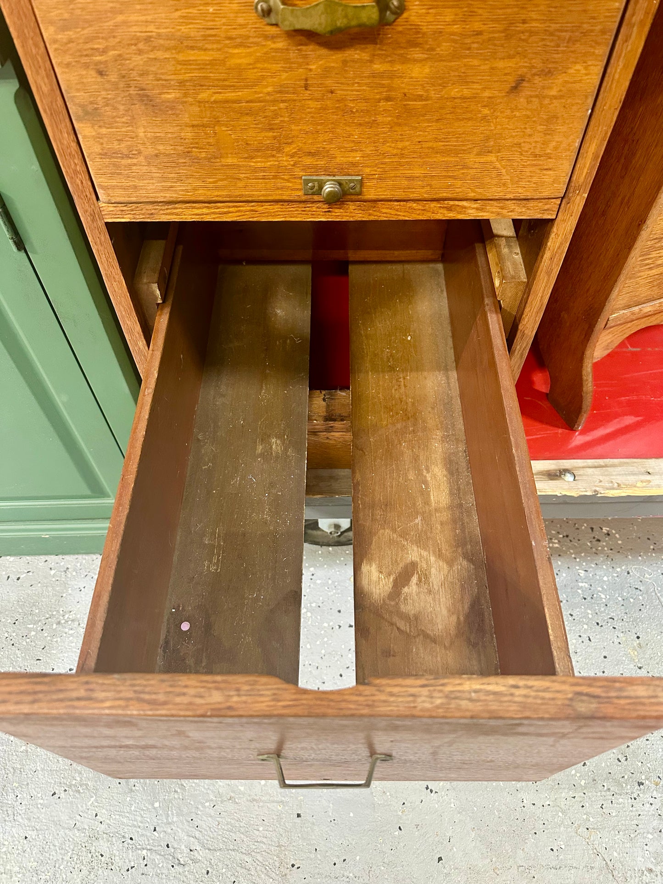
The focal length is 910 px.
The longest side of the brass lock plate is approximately 0.049 m.
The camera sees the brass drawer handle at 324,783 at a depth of 0.783 m.
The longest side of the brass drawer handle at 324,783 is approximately 0.105 m.
